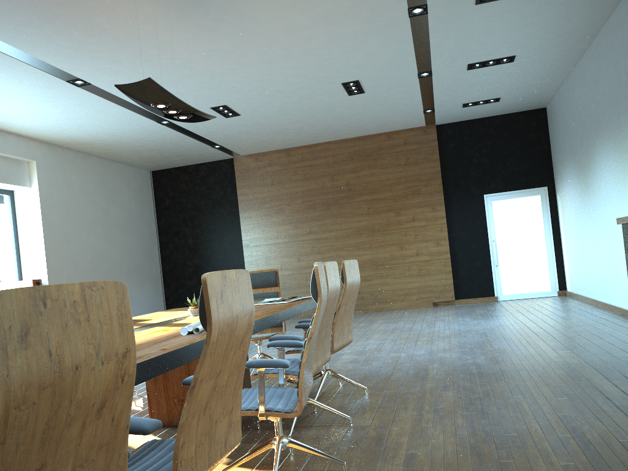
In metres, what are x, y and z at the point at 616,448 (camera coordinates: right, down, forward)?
(1.57, 0.97, 2.81)

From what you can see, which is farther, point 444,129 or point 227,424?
point 444,129

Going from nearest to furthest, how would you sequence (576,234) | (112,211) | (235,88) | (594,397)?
(594,397), (235,88), (576,234), (112,211)

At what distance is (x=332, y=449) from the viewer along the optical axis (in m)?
3.25

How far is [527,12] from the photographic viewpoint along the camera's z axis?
20.3ft

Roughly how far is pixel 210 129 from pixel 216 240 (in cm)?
332

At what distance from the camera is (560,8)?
20.2 ft

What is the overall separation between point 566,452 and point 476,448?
0.46 m

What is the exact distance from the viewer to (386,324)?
914 centimetres

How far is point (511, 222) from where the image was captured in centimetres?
1088

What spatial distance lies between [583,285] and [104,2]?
8.30m

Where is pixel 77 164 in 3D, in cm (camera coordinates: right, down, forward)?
(-442, -180, 1015)

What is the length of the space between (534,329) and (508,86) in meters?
4.29

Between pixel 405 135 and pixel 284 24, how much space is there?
5.82 meters

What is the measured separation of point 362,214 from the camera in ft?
37.6

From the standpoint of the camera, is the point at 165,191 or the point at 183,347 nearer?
the point at 183,347

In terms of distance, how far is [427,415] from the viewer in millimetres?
3727

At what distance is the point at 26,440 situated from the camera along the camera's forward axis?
40.6 inches

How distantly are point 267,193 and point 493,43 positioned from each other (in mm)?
6081

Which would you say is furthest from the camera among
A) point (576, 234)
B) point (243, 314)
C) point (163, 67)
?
point (576, 234)

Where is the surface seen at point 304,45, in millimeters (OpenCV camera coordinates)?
(-112, -2549, 6426)

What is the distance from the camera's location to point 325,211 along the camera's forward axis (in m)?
11.6

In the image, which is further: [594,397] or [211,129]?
[211,129]
